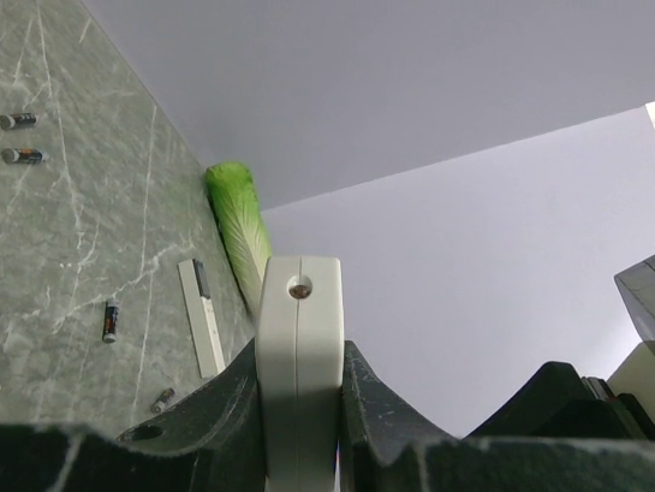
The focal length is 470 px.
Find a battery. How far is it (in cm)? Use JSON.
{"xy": [12, 155], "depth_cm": 33.7}
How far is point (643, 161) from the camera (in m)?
0.927
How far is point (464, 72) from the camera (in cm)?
78.6
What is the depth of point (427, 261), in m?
0.927
